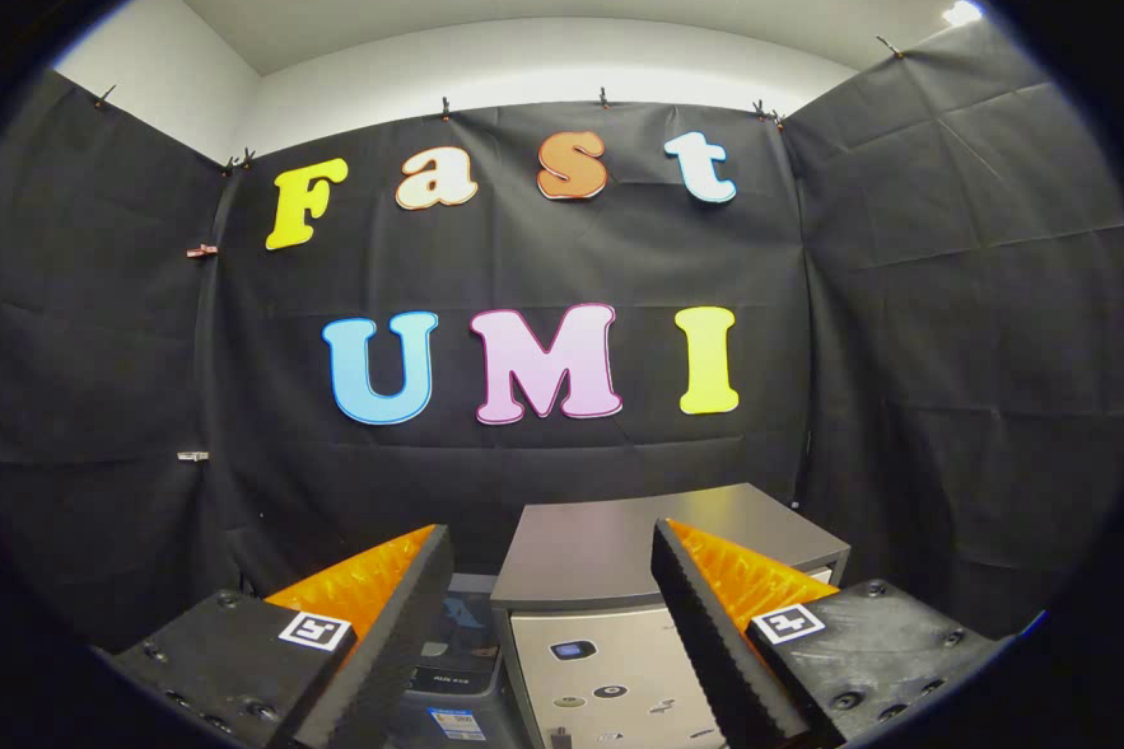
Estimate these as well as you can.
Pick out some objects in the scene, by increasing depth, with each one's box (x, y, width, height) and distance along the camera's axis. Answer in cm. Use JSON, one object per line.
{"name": "blue letter U", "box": [322, 312, 116, 113], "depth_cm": 101.4}
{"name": "yellow letter I", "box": [675, 306, 65, 109], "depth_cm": 102.2}
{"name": "pink letter M", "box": [471, 304, 150, 121], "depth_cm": 102.8}
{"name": "yellow letter F", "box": [266, 158, 82, 93], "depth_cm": 104.9}

